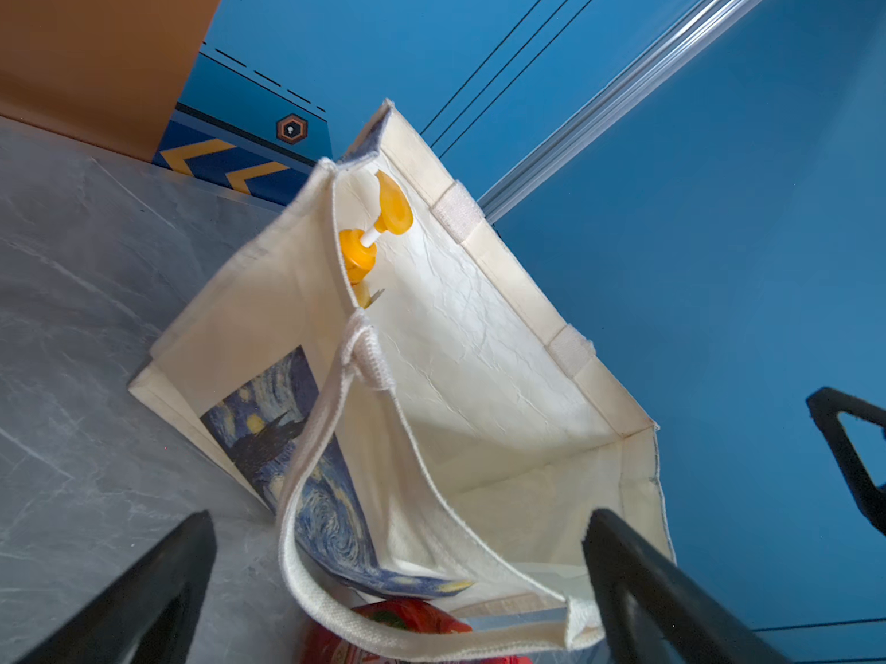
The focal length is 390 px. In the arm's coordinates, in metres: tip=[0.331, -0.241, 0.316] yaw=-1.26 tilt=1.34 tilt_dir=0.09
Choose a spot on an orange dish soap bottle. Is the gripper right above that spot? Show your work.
Orange dish soap bottle: pixel (394, 221)
Where the gripper would land: (84, 651)
Error right in the picture ≈ 0.024 m
Error up in the picture ≈ 0.200 m
Picture right, in the arm's axes = (cos(yaw), sin(yaw)) = (cos(-1.26), sin(-1.26)) = (0.306, -0.952)
Picture up, in the arm's axes = (-sin(yaw), cos(yaw)) = (0.952, 0.306)
Move = error right · picture right + error up · picture up = 0.024 · (0.306, -0.952) + 0.200 · (0.952, 0.306) = (0.198, 0.038) m
New position = tip + move = (0.331, -0.241) + (0.198, 0.038) = (0.529, -0.203) m
Length of the move = √(0.198² + 0.038²) = 0.202 m
Lined up (within 0.02 m)? 0.202 ≥ 0.02, so no
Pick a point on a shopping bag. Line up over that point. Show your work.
Shopping bag: pixel (433, 431)
Where the gripper would land: (84, 651)
Error right in the picture ≈ 0.239 m
Error up in the picture ≈ 0.202 m
Picture right, in the arm's axes = (cos(yaw), sin(yaw)) = (cos(-1.26), sin(-1.26)) = (0.306, -0.952)
Picture up, in the arm's axes = (-sin(yaw), cos(yaw)) = (0.952, 0.306)
Move = error right · picture right + error up · picture up = 0.239 · (0.306, -0.952) + 0.202 · (0.952, 0.306) = (0.265, -0.166) m
New position = tip + move = (0.331, -0.241) + (0.265, -0.166) = (0.596, -0.407) m
Length of the move = √(0.265² + (-0.166)²) = 0.313 m
Lined up already (within 0.02 m)? 0.313 ≥ 0.02, so no
